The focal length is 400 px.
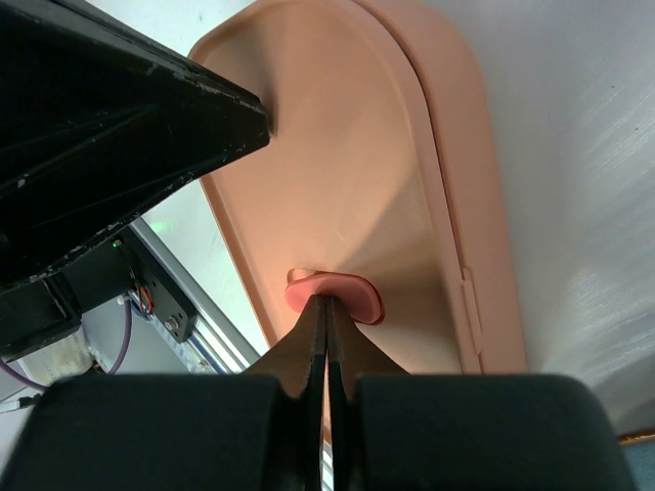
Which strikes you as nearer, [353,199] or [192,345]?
[353,199]

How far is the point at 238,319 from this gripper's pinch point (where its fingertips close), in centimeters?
18.3

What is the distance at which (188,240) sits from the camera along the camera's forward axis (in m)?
0.312

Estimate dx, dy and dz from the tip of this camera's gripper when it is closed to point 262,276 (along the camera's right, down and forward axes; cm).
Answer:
(-2.8, -0.8, 2.3)

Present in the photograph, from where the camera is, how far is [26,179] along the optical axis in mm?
85

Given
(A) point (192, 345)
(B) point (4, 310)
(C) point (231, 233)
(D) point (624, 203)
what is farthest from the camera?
(A) point (192, 345)

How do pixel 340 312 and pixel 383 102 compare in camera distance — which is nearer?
pixel 383 102

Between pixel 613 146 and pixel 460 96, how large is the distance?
0.161 feet

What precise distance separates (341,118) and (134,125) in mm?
51

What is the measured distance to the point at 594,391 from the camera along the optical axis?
14.9cm

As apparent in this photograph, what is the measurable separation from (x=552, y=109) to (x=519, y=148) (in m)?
0.015

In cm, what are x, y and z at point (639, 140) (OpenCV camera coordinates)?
(8.4, -3.0, 10.8)

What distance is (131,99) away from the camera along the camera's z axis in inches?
3.59

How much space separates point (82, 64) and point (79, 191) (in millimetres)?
30

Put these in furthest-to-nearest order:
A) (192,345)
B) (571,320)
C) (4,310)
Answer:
(192,345), (4,310), (571,320)

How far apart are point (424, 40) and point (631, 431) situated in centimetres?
15.6

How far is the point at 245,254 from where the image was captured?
175mm

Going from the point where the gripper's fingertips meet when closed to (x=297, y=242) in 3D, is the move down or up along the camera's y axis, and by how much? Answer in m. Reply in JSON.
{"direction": "up", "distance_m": 0.022}

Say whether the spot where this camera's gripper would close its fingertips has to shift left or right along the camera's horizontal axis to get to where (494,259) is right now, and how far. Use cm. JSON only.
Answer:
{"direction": "right", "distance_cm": 5.1}

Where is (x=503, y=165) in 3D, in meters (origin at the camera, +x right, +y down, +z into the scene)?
(0.058, -0.029, 0.134)

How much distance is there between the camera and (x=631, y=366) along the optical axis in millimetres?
136

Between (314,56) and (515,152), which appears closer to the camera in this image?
(314,56)

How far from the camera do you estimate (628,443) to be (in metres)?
0.146

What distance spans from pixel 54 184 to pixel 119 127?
0.020 meters

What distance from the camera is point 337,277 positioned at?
0.135 m

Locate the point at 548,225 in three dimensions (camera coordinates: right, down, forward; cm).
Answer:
(7.3, -0.8, 13.4)

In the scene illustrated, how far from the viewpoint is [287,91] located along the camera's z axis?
0.373ft
